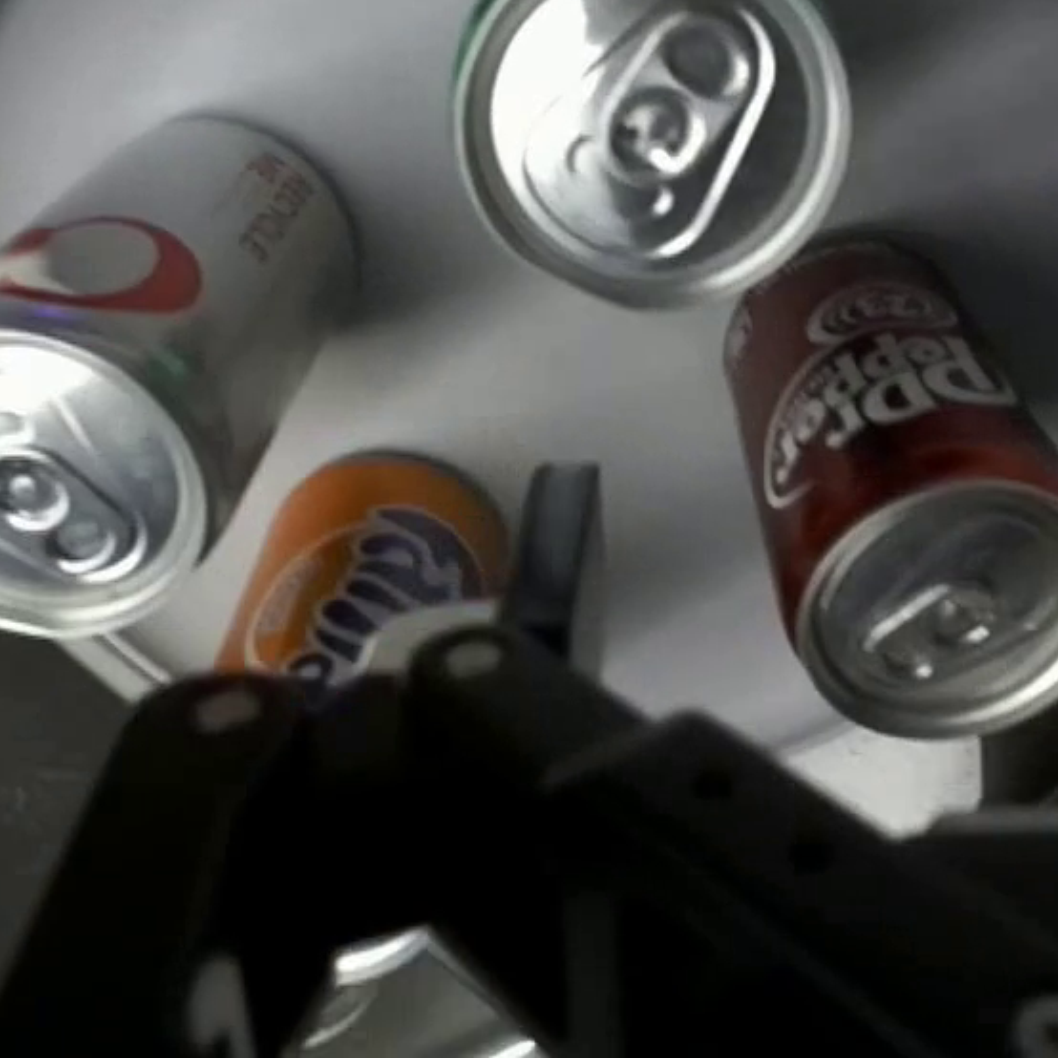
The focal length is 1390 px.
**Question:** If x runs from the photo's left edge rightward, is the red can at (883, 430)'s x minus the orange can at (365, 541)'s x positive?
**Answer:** Yes

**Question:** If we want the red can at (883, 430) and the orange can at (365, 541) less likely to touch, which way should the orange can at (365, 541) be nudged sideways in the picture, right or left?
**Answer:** Left

